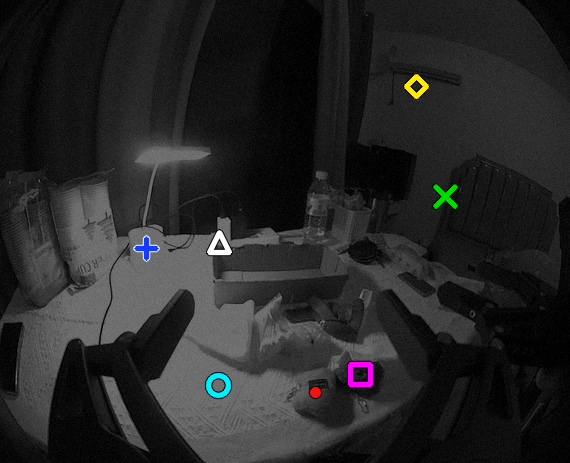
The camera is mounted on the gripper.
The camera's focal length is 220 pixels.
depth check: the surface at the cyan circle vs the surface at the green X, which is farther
The surface at the green X

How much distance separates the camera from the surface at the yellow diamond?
62.2 in

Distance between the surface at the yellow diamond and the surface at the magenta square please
98.8 in

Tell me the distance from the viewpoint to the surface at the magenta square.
9.2 in

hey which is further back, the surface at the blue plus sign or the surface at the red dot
The surface at the blue plus sign

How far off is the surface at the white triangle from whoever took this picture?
22.2 in

